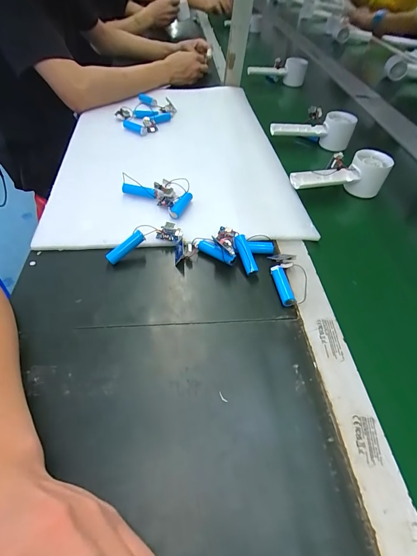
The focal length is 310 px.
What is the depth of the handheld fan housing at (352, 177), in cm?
50.2
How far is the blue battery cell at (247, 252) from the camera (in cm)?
37.1
